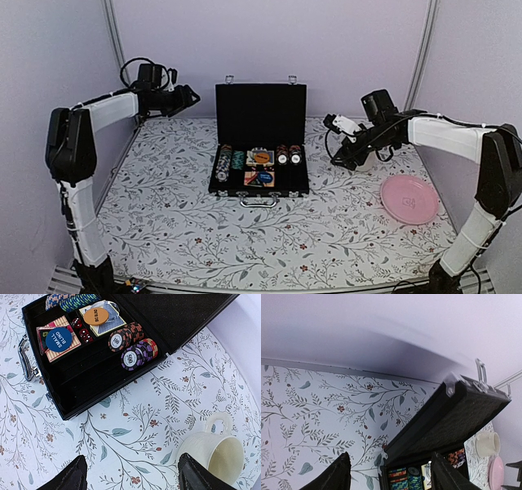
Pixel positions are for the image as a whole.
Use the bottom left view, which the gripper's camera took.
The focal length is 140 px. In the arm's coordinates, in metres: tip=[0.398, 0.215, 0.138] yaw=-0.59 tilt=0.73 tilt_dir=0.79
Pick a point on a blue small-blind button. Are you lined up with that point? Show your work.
Blue small-blind button: pixel (58, 339)
Where the gripper would land if lowered straight down: (119, 444)
Gap right in the image ≈ -0.112 m
Gap up in the image ≈ 0.172 m
Image right, in the arm's axes = (cos(yaw), sin(yaw)) = (cos(-0.59), sin(-0.59)) = (0.831, -0.556)
Image up, in the arm's axes = (-sin(yaw), cos(yaw)) = (0.556, 0.831)
Move = gap right × image right + gap up × image up = -0.112 × (0.831, -0.556) + 0.172 × (0.556, 0.831) = (0.003, 0.205) m
New position = tip + move = (0.398, 0.215) + (0.003, 0.205) = (0.401, 0.420) m
Distance to move = √(0.003² + 0.205²) = 0.205 m
Lined up (within 0.02 m)? 0.205 ≥ 0.02, so no
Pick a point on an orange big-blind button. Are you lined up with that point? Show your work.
Orange big-blind button: pixel (96, 316)
Where the gripper would land if lowered straight down: (119, 444)
Gap right in the image ≈ -0.049 m
Gap up in the image ≈ 0.224 m
Image right, in the arm's axes = (cos(yaw), sin(yaw)) = (cos(-0.59), sin(-0.59)) = (0.831, -0.556)
Image up, in the arm's axes = (-sin(yaw), cos(yaw)) = (0.556, 0.831)
Move = gap right × image right + gap up × image up = -0.049 × (0.831, -0.556) + 0.224 × (0.556, 0.831) = (0.084, 0.213) m
New position = tip + move = (0.398, 0.215) + (0.084, 0.213) = (0.482, 0.428) m
Distance to move = √(0.084² + 0.213²) = 0.229 m
Lined up (within 0.02 m)? 0.229 ≥ 0.02, so no
